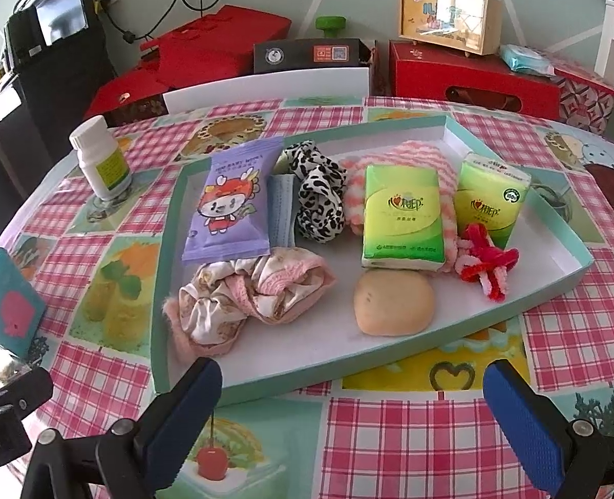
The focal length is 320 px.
Distance of the surface at x=140, y=354 from the lens?
A: 20 centimetres
B: 11 centimetres
Answer: A
Please report the distance between the lens and the surface at x=295, y=279.
A: 17 centimetres
B: 38 centimetres
Answer: A
need distance the surface at x=385, y=202 to the surface at x=603, y=316
A: 19 centimetres
B: 30 centimetres
Answer: A
Depth reading at the surface at x=183, y=273?
A: 12 centimetres
B: 6 centimetres
C: 24 centimetres
D: 47 centimetres
Answer: C
Estimate the camera's range to the surface at x=104, y=162.
A: 7 centimetres
B: 11 centimetres
C: 32 centimetres
D: 19 centimetres
Answer: C
